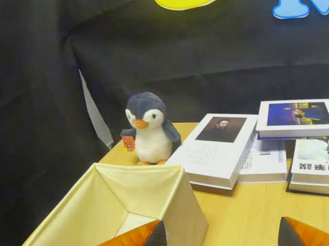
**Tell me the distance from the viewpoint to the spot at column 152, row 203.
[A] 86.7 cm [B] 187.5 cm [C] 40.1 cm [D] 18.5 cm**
C

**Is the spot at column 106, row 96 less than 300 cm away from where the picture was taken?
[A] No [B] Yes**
B

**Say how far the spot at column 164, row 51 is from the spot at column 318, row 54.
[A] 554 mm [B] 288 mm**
A

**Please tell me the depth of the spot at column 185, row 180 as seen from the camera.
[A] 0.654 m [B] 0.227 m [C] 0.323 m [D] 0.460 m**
C

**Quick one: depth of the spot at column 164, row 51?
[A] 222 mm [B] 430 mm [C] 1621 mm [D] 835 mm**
D

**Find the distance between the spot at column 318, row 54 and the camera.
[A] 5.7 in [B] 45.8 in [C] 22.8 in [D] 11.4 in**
C

